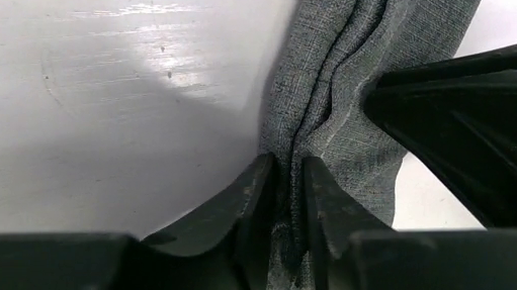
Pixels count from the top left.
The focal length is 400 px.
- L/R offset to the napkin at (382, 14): 3.6 cm to the right.
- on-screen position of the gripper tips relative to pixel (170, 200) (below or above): Above.
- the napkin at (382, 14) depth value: 15.1 cm.
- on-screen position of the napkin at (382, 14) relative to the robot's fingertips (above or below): Above.
